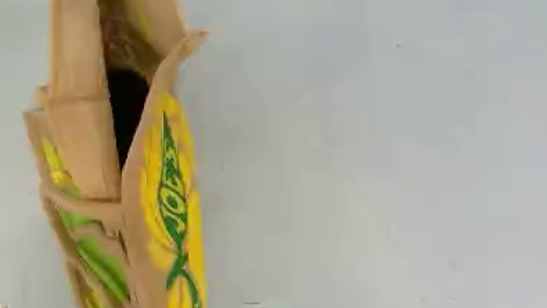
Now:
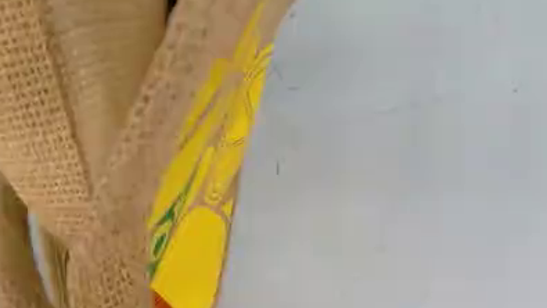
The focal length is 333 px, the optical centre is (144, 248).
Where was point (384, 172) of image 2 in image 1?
[313, 144]
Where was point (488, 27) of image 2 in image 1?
[354, 7]
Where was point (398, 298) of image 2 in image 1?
[370, 245]
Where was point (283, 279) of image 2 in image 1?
[261, 254]
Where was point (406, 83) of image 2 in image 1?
[303, 71]
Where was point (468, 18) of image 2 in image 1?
[335, 6]
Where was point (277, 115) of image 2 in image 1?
[208, 126]
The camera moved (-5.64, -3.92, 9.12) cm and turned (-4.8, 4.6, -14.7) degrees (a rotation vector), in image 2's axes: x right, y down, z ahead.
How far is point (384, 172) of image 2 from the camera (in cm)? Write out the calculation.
Same point in image 1: (313, 144)
Lens distortion: small
With the camera's turn undone = (313, 144) rotated by (4.8, -4.6, 14.7) degrees = (308, 160)
Parallax in x = 308 − 384 = -76 px
Pixels from centre = 308 − 144 = 164 px
Depth = (focal length × move right − pixels from centre × move ahead) / parallax = (333 × (-5.64) − 164 × 9.12) / (-76) = (-1878.12 − 1495.68) / (-76) = -3373.8 / (-76) = 44.4 cm
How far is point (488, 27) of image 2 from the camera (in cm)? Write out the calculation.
Same point in image 1: (354, 7)
Lens distortion: too large to triangulate
Depth by eye ≈ 36.8 cm
